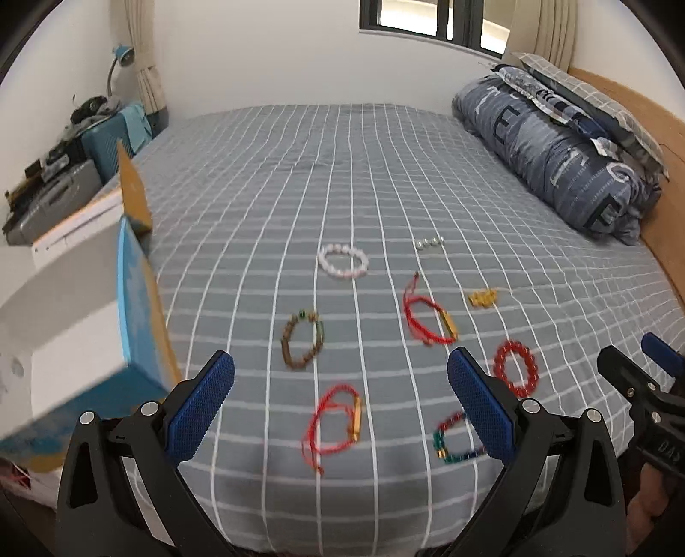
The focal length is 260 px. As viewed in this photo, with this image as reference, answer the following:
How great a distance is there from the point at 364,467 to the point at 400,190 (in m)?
0.54

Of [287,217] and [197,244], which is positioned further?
[287,217]

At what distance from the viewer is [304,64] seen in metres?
0.85

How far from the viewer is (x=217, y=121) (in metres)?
0.90

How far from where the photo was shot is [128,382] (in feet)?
0.46

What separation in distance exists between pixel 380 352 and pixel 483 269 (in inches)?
9.00

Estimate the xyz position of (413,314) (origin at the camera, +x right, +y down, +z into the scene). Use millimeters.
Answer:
(89, 39, 313)

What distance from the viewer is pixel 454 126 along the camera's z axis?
3.034 feet

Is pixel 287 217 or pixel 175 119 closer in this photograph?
pixel 287 217

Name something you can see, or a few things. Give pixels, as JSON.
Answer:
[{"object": "cardboard box", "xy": [86, 317]}]

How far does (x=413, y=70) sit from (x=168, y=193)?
1.10 meters

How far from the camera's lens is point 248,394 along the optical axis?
0.785ft

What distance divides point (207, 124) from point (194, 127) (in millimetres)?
64

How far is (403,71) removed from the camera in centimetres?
87.2

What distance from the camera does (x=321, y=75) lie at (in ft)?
2.94

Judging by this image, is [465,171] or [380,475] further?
[465,171]

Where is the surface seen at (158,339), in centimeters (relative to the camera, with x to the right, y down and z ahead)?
(-19.4, 6.2, 22.8)

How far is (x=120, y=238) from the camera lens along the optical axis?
221 millimetres
